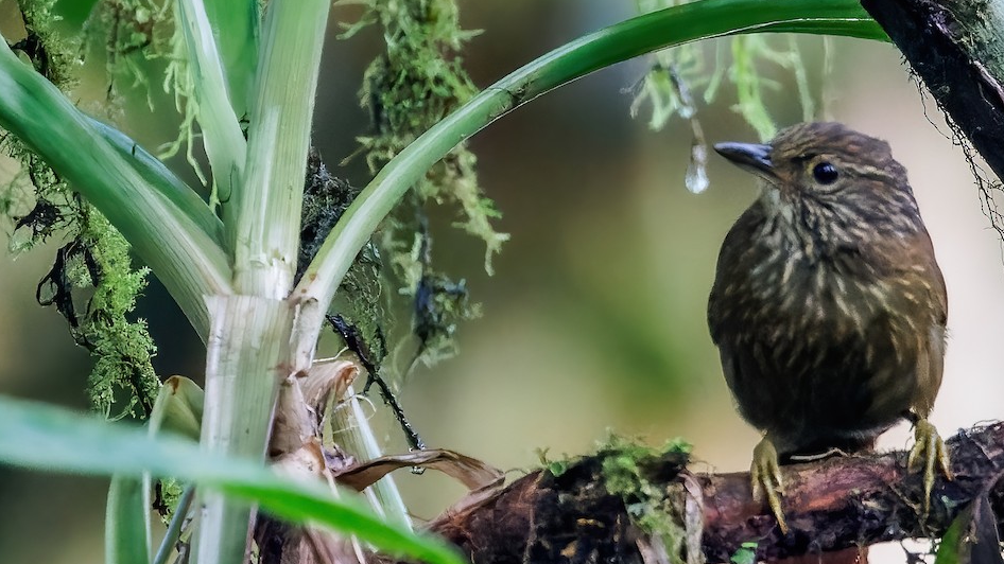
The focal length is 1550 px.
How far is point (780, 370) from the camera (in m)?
0.433
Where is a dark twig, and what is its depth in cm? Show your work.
Location: (374, 374)
Edge pixels: (334, 315), (421, 447)
Size in the image = √((421 − 334)² + (447 − 315)²) = 158 px
Actual size ≈ 4.3 cm
Depth = focal length × actual size ÷ size in the image = 1550 × 4.3 ÷ 158 = 42.2 cm
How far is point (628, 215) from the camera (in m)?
0.560
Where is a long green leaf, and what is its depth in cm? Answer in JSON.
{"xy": [573, 68], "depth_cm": 37.3}
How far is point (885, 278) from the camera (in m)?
0.430
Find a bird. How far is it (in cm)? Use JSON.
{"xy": [825, 351], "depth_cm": 42.6}
